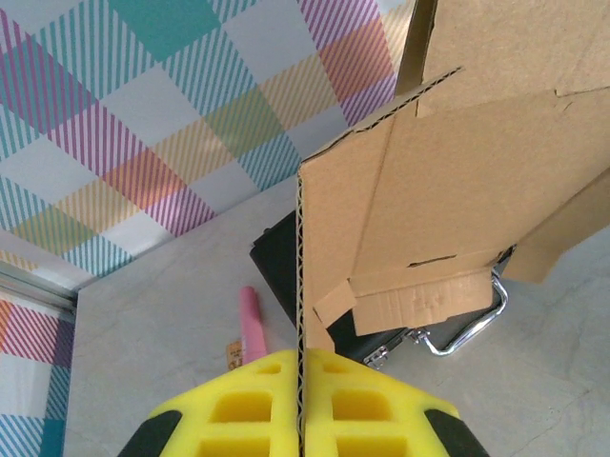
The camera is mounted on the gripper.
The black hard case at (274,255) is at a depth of 465 mm.
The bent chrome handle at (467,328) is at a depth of 394 mm.
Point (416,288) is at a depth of 324 mm.
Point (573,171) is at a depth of 216 mm.
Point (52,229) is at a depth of 580 mm.
